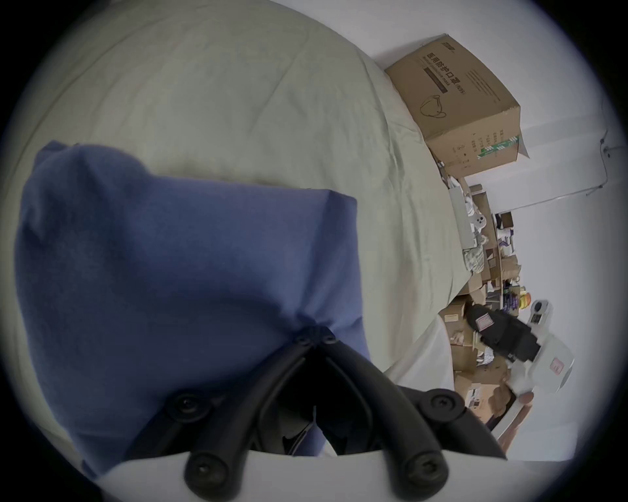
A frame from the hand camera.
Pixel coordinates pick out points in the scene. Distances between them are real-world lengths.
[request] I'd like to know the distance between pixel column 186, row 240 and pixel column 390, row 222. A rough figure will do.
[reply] Somewhere around 9 in.
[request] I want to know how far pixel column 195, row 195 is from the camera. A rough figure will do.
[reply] Pixel column 195, row 195 sits about 3 in away.
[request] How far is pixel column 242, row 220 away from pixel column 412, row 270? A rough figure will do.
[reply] roughly 10 in
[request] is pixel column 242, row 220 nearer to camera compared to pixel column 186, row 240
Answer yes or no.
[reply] No
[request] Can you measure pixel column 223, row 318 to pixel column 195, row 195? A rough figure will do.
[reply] I get 3 in.
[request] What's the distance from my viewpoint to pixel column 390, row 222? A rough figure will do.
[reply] 9 in or so.
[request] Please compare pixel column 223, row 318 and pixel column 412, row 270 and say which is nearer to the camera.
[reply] Pixel column 223, row 318.
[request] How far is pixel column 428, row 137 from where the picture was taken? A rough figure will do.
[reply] Looks like 23 in.
